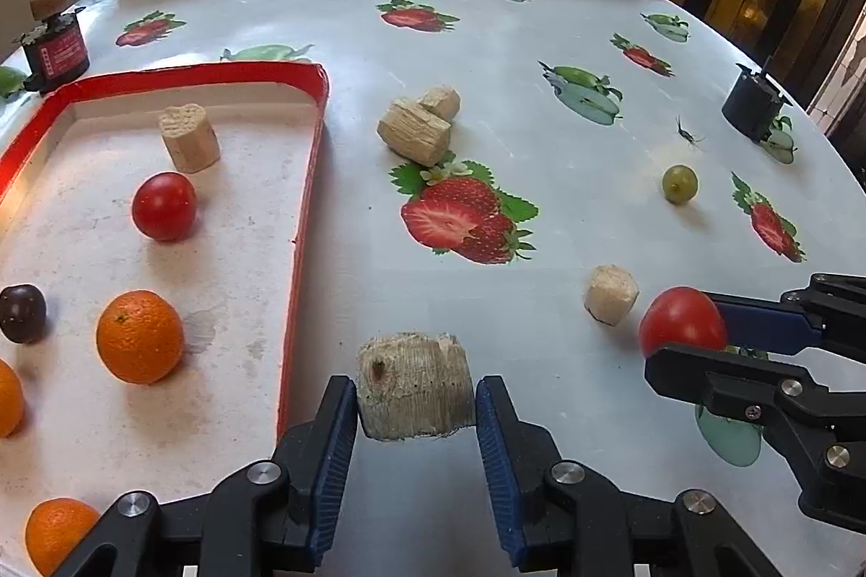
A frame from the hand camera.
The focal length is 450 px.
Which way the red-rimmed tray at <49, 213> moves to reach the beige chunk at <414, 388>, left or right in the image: right.
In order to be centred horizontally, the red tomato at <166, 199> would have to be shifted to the right.
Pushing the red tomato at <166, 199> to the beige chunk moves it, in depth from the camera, closer
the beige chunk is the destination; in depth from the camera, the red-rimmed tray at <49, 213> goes closer
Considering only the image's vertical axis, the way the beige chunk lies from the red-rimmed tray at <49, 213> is down.
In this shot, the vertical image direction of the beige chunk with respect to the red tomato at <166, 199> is down.
